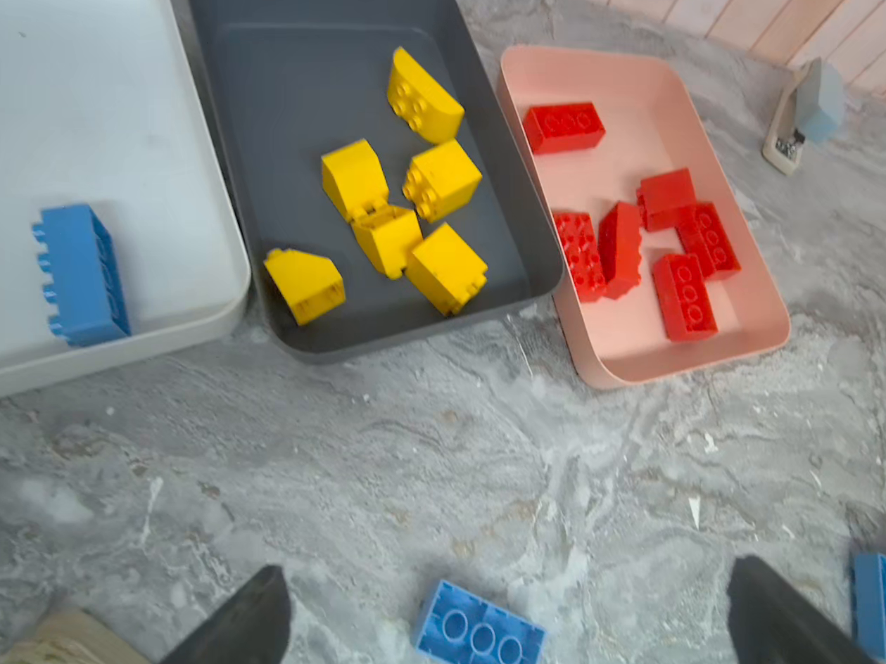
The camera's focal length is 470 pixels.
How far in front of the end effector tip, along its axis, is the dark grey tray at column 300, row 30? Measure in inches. 14.2 inches
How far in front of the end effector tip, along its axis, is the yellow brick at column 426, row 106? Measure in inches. 12.3 inches
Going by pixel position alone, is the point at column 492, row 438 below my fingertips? no
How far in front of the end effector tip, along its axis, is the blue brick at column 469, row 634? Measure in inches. 3.5 inches
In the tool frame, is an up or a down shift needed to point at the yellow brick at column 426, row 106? up
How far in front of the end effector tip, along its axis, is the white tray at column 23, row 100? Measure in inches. 9.7 inches
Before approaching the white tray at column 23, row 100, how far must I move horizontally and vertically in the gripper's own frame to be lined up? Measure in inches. 11.2 inches to the left, 2.8 inches up
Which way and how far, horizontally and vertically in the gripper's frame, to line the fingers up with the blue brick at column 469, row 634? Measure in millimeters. 19 millimeters to the left, 157 millimeters down
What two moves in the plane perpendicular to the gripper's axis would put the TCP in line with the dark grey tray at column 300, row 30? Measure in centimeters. 15.7 centimeters to the left, 11.0 centimeters up
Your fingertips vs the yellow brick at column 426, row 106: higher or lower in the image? lower
